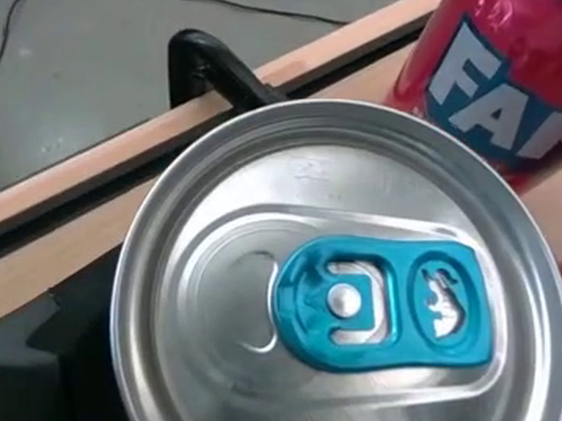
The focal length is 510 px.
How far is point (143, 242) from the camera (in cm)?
6.8
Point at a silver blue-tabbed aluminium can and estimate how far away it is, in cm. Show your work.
Pixel: (341, 310)
Edges: (118, 275), (558, 275)
Span in pixels = 558 - 118 = 440 px
Actual span ≈ 5.9 cm
Distance from the camera = focal length × actual span / span in pixels = 510 × 5.9 / 440 = 6.8 cm
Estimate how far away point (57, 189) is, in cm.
24.2
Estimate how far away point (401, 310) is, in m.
0.064
